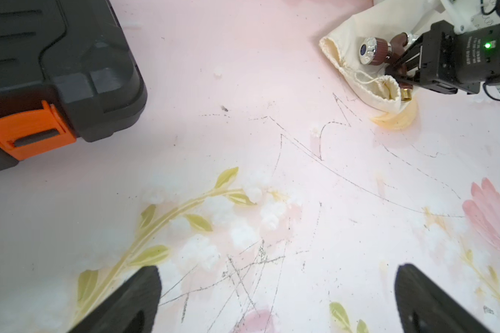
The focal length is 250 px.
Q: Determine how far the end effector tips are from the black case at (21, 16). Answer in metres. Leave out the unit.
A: 0.222
